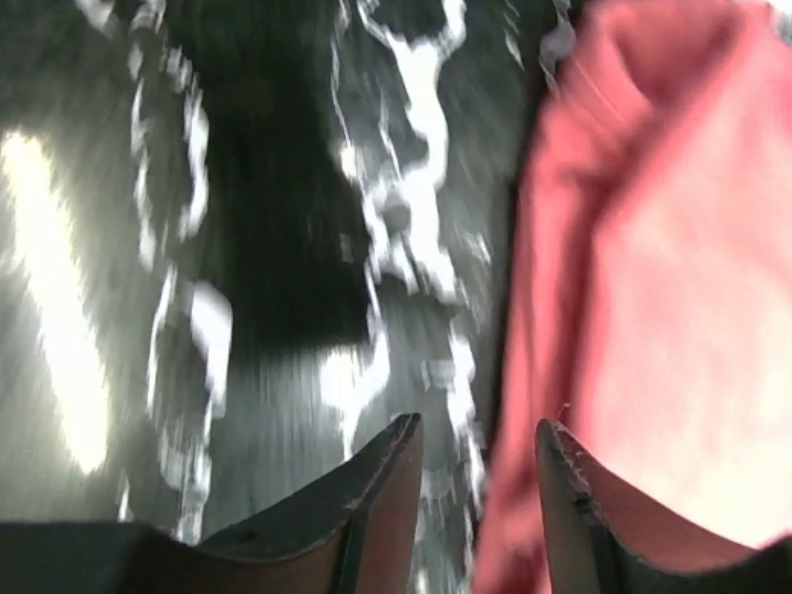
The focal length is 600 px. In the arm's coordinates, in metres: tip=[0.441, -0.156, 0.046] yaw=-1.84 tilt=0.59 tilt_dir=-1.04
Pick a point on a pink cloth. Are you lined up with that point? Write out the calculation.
Pink cloth: at (739, 320)
Spot straight below the gripper: (429, 372)
Offset right in the picture ≈ 0.080 m
Offset up in the picture ≈ 0.019 m
Picture right, in the arm's axes = (cos(yaw), sin(yaw)) = (cos(-1.84), sin(-1.84)) = (-0.266, -0.964)
Picture up, in the arm's axes = (-sin(yaw), cos(yaw)) = (0.964, -0.266)
Move = offset right * picture right + offset up * picture up = 0.080 * (-0.266, -0.964) + 0.019 * (0.964, -0.266) = (-0.003, -0.082) m
New position = tip + move = (0.441, -0.156) + (-0.003, -0.082) = (0.438, -0.238) m
Distance to move = sqrt((-0.003)^2 + (-0.082)^2) = 0.082 m
Lined up (within 0.02 m)? 0.082 >= 0.02, so no
